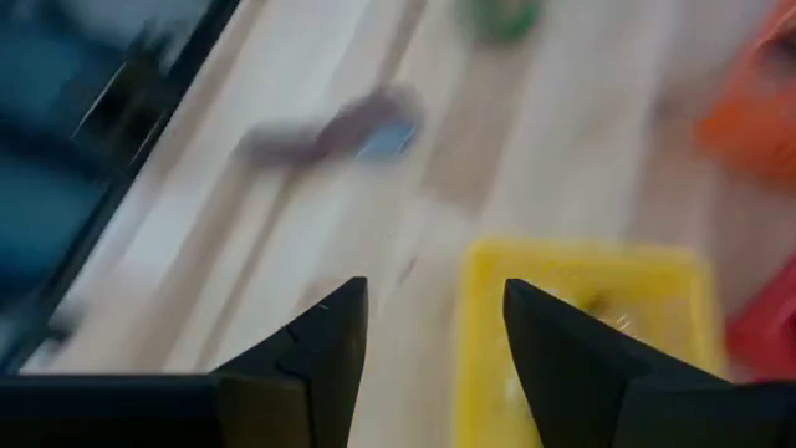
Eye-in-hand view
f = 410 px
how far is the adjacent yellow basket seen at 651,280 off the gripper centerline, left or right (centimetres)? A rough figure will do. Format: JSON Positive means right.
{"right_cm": 12}

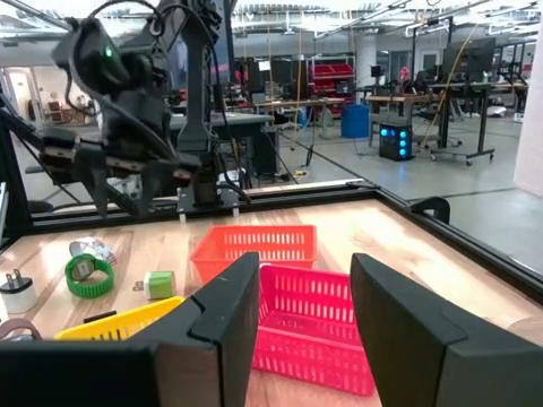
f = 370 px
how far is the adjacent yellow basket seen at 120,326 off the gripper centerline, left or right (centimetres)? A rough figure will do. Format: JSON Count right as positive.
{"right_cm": -14}

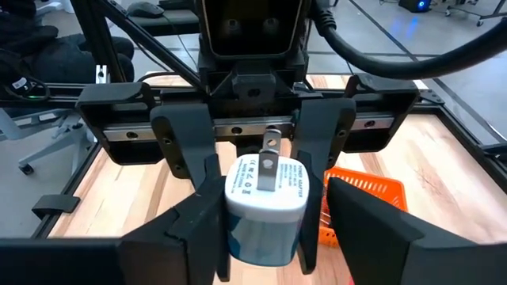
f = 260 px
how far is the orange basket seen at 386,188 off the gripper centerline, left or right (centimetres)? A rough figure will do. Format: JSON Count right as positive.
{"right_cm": 19}

